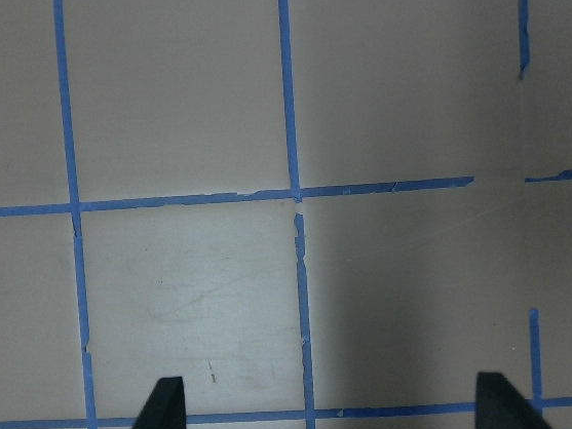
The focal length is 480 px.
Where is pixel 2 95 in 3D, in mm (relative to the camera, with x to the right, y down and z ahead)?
(-306, -128, 515)

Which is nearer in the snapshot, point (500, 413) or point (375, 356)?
point (500, 413)

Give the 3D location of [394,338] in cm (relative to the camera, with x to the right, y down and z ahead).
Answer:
(11.6, 13.2, 50.6)

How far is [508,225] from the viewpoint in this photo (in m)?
0.495

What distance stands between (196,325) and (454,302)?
276 millimetres

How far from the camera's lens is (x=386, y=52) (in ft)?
1.620

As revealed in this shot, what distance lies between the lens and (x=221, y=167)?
507mm

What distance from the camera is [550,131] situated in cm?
48.9

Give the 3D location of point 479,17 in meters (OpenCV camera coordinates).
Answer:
(0.199, -0.202, 0.488)

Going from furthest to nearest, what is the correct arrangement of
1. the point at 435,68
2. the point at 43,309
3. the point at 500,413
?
the point at 43,309 → the point at 435,68 → the point at 500,413

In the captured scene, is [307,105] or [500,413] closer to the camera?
[500,413]

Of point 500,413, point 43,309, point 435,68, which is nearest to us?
point 500,413

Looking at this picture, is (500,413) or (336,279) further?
(336,279)

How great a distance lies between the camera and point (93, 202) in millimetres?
516

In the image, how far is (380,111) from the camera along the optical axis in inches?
19.56

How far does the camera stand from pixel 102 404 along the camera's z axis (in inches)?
20.67

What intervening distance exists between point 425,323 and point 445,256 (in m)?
0.075

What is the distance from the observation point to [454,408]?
1.661 feet

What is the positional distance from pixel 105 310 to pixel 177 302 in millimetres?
80

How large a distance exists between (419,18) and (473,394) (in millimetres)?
399

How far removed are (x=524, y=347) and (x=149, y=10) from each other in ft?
1.745

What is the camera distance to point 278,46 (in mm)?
499

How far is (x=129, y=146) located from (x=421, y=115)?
1.017ft
